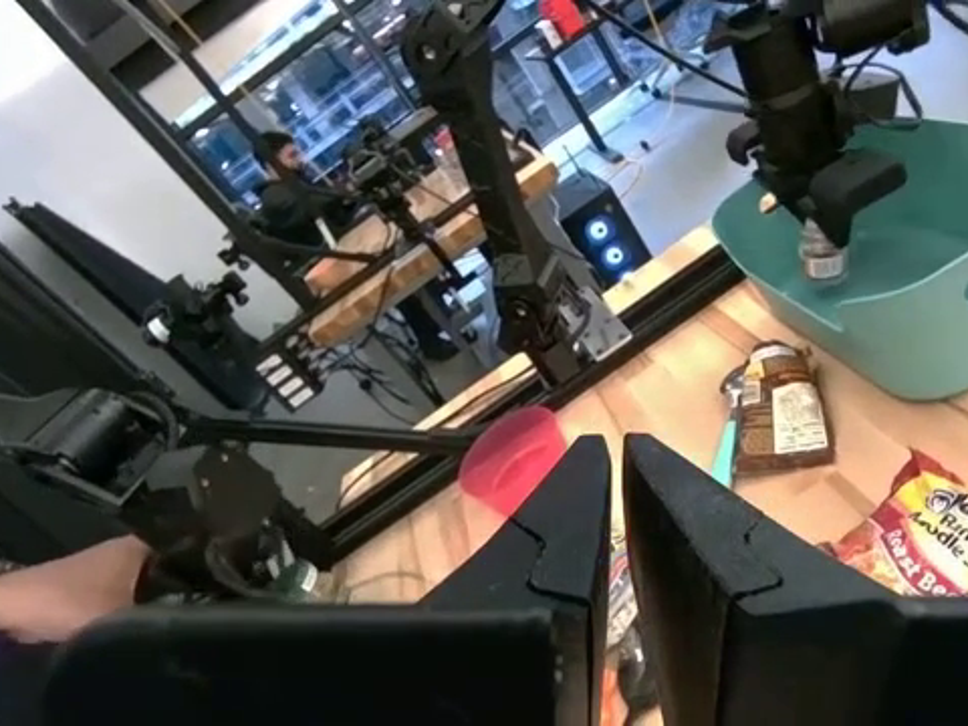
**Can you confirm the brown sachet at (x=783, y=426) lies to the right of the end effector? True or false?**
True.

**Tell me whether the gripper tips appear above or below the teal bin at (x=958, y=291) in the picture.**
Below.

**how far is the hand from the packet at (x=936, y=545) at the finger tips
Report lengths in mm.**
315 millimetres.

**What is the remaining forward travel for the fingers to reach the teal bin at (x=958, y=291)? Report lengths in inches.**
12 inches.

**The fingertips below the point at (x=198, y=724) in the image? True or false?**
False.

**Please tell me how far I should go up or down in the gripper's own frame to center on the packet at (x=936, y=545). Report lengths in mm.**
Down 160 millimetres.

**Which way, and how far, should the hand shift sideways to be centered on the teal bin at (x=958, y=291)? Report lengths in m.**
Right 0.24 metres.

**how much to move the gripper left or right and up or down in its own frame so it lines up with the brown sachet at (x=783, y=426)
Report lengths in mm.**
Right 162 millimetres; down 178 millimetres.

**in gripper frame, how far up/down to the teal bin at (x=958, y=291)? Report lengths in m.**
Down 0.05 metres.

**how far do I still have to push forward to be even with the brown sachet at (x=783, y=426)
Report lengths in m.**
0.38 metres.

